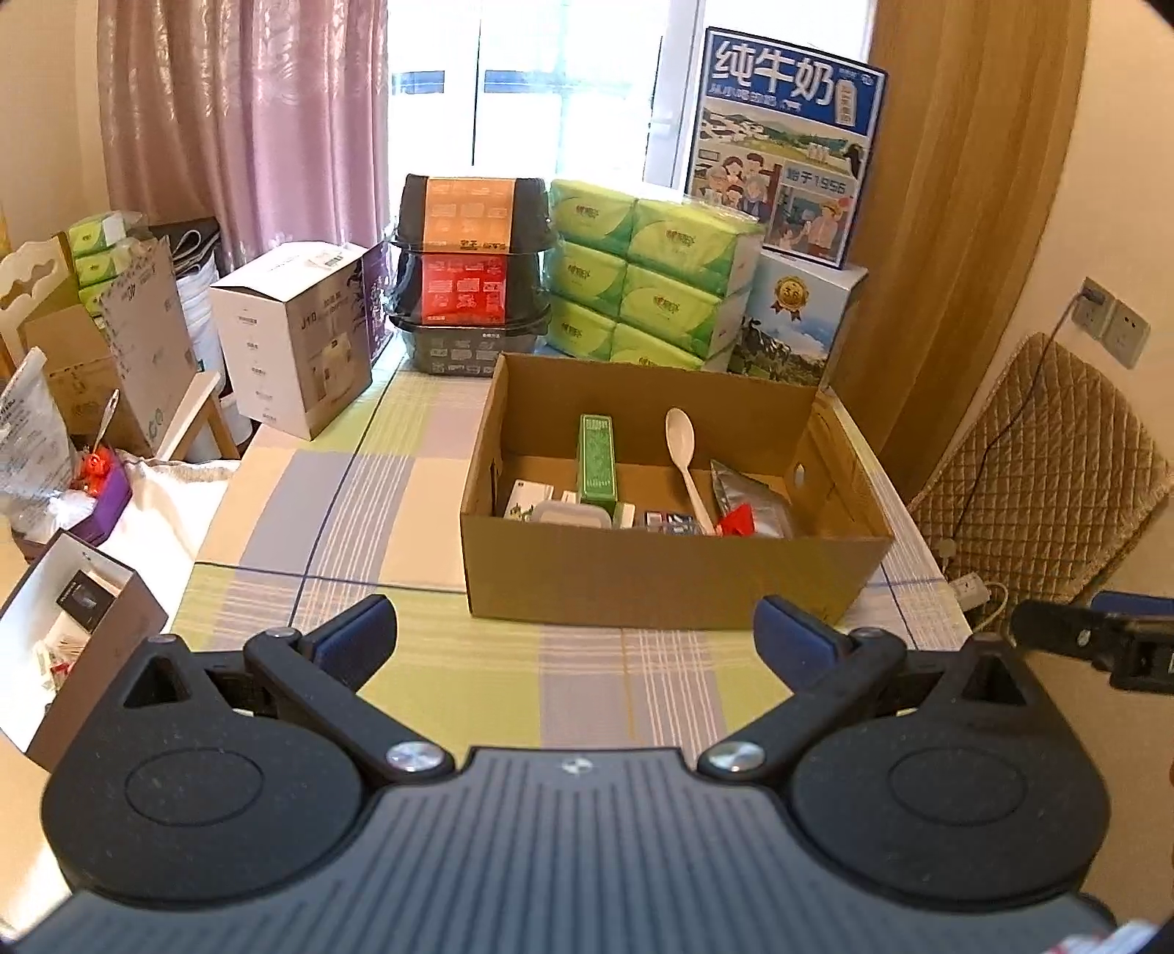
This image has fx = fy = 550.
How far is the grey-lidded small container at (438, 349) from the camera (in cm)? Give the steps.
Physical size ~ 17.0 cm
Edges: (406, 347), (537, 341)
Apparent size = sqrt((537 - 406)**2 + (347 - 341)**2) = 131 px
Depth = focal length * physical size / apparent size = 550 * 17.0 / 131 = 71.4 cm
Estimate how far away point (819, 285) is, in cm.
60.8
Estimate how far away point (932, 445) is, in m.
1.04
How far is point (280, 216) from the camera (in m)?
1.33
